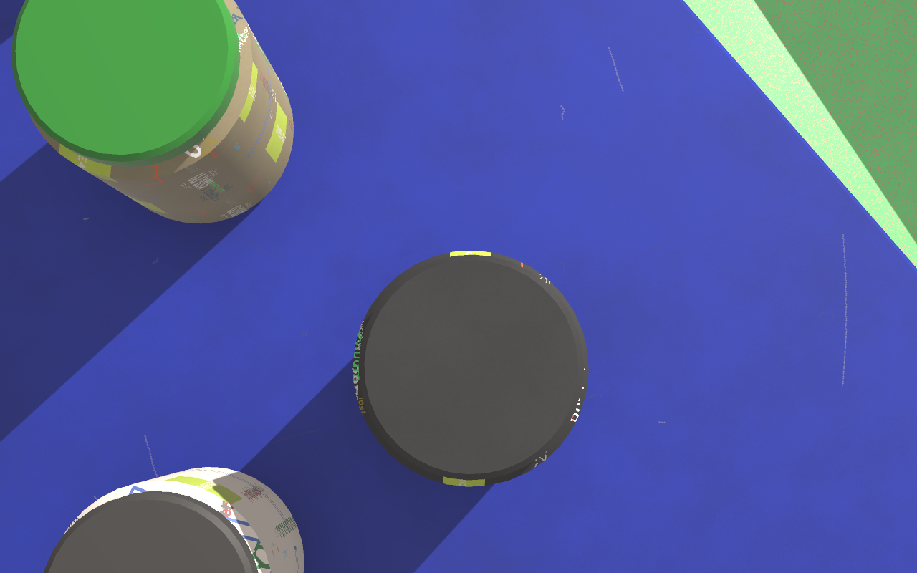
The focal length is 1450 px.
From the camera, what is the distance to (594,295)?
0.618m

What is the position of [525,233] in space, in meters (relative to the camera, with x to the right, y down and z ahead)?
(0.029, -0.023, 0.620)

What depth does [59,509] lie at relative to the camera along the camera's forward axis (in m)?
0.611

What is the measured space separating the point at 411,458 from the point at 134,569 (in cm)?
10.3

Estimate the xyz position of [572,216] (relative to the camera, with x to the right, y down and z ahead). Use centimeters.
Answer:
(4.9, -3.0, 62.1)

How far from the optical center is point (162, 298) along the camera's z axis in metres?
0.618

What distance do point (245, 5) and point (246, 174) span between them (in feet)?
0.347

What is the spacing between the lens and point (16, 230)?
24.41 inches

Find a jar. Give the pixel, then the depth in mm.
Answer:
(157, 100), 473 mm

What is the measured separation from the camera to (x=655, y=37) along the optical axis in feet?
2.055

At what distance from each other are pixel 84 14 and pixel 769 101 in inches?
11.72

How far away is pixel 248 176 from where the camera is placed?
563mm

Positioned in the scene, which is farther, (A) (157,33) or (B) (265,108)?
(B) (265,108)

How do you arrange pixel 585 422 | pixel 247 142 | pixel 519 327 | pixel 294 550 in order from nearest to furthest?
1. pixel 519 327
2. pixel 247 142
3. pixel 294 550
4. pixel 585 422

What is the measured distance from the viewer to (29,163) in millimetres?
622

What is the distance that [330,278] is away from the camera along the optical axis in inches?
24.35

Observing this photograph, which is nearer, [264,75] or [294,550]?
[264,75]

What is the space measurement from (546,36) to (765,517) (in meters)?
0.225
